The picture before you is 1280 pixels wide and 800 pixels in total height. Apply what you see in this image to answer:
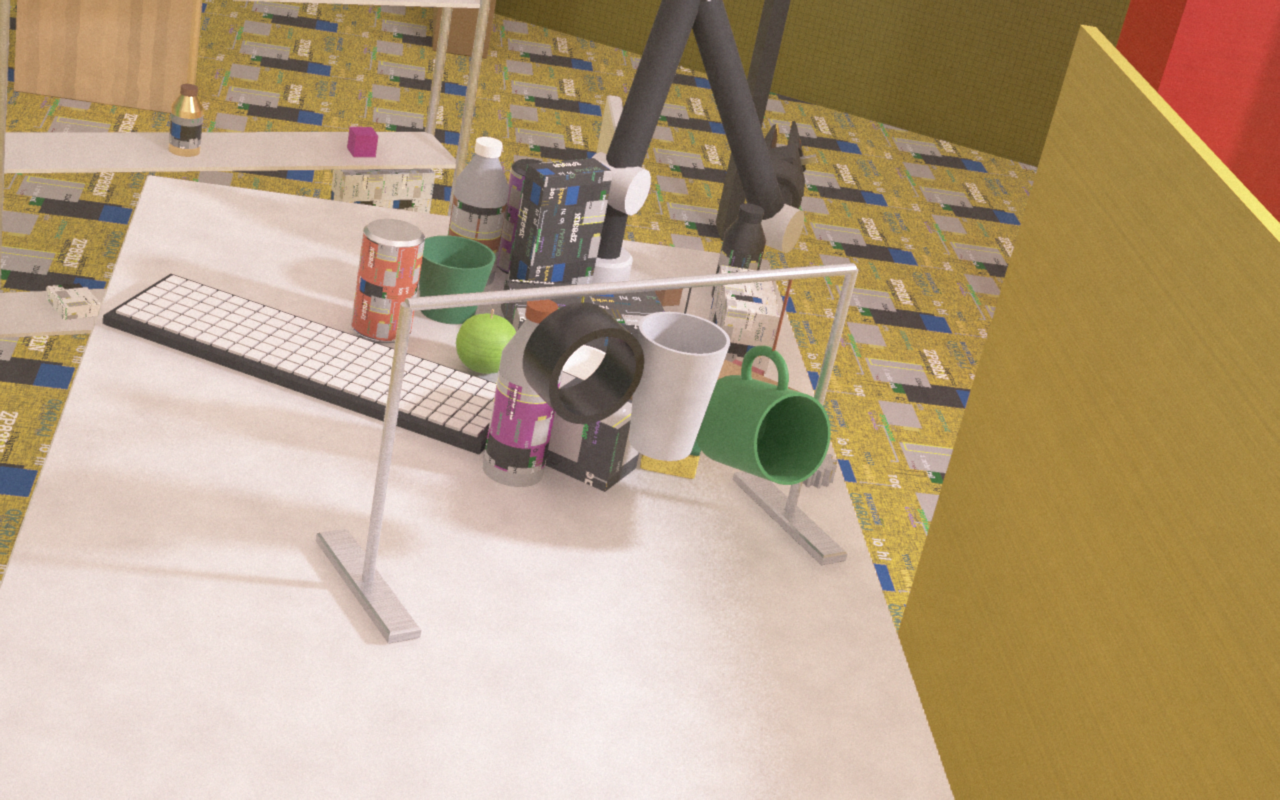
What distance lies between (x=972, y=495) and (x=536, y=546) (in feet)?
3.117

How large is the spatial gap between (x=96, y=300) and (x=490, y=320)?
5.467ft

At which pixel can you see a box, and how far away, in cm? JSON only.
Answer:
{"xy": [746, 316], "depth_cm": 217.4}

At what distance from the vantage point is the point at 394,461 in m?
1.887

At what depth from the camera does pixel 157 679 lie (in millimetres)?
1527

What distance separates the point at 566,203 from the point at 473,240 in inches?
4.49

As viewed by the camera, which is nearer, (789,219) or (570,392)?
(570,392)

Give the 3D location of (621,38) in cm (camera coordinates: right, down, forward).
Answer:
(-5.2, -102.4, 547.1)

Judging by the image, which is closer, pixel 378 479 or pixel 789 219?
pixel 378 479

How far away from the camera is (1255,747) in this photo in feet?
5.753

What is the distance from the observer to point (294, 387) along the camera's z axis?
196.9 centimetres

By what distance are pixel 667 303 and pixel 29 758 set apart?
42.85 inches

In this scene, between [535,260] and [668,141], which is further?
[668,141]

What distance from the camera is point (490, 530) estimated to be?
1.809 meters

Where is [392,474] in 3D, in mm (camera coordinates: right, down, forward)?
(-239, 72, 1865)

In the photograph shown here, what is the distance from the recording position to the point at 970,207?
16.004ft

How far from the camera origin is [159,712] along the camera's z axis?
1.492m

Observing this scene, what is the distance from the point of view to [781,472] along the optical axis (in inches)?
71.80
